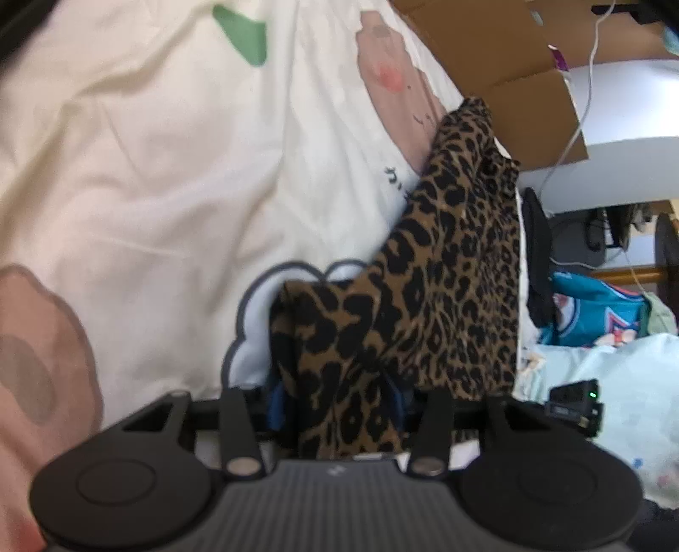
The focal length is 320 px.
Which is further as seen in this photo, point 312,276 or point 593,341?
point 593,341

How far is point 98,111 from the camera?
0.074 m

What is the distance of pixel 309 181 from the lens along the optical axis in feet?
0.527

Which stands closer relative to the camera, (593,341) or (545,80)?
(545,80)

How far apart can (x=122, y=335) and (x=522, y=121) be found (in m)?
0.722

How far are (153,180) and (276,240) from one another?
63 mm

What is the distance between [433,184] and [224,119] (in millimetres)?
169

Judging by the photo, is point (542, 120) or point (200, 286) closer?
point (200, 286)

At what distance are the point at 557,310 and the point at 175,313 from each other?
87.8 cm

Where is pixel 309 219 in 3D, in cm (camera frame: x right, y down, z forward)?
(-1.3, -4.1, 15.9)

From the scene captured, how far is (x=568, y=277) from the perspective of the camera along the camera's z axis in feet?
2.228

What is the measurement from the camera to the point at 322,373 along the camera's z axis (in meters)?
0.135

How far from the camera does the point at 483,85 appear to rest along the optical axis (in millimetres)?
458

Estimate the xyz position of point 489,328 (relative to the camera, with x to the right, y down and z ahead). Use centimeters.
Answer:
(16.6, 3.1, 31.1)

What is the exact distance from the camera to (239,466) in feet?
0.194

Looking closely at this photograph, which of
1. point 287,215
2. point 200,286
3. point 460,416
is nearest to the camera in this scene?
point 460,416

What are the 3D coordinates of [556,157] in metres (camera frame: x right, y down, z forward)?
(0.496, -0.319, 0.524)

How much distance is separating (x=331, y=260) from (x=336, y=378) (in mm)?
65

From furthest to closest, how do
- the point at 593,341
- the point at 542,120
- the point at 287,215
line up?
the point at 593,341 > the point at 542,120 > the point at 287,215

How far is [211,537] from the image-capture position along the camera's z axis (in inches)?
1.56

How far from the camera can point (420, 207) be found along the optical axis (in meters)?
0.214

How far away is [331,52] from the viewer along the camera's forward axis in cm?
18.4
